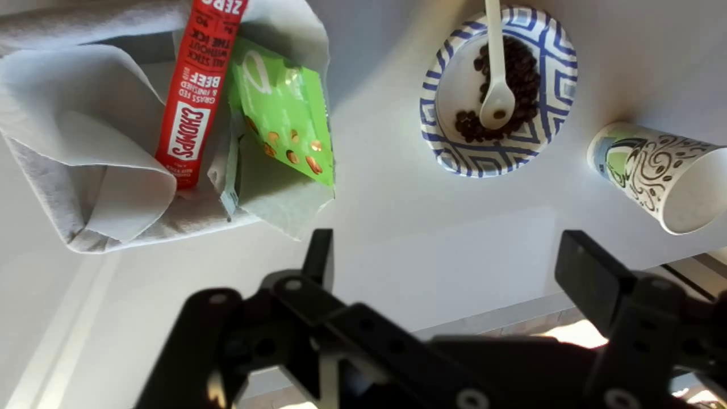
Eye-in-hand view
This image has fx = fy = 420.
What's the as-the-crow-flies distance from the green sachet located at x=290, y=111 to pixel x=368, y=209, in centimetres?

about 19.8 cm

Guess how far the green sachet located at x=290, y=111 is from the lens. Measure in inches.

about 9.7 in

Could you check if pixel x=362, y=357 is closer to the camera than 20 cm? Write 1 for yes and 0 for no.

1

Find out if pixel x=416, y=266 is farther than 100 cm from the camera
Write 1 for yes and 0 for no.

0

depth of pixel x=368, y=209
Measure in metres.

about 0.431 m

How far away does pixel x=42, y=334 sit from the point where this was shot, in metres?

about 0.405 m

